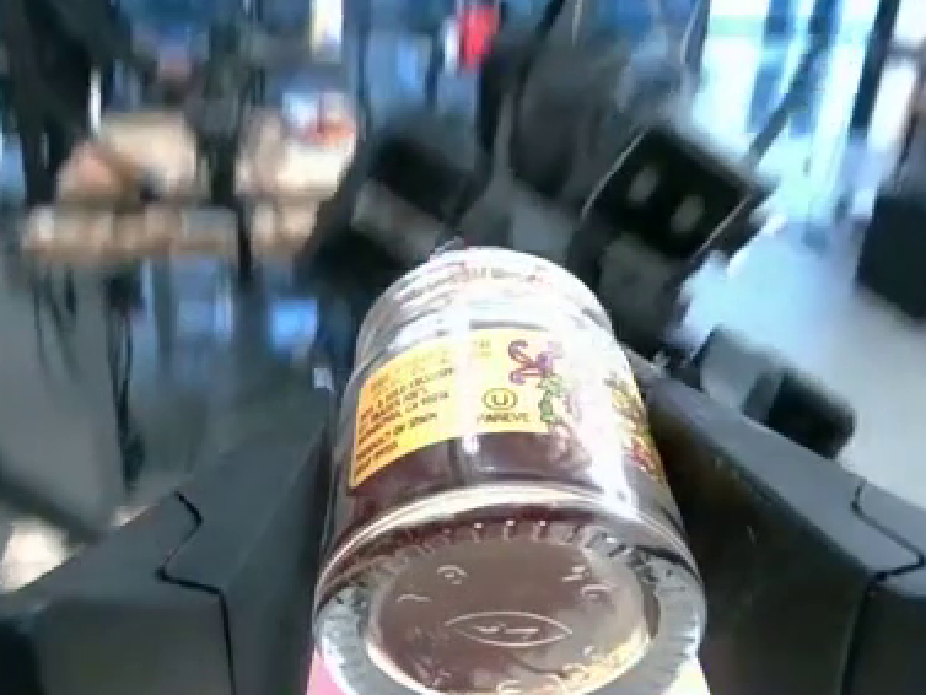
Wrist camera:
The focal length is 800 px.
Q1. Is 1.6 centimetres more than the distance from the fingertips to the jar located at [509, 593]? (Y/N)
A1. N

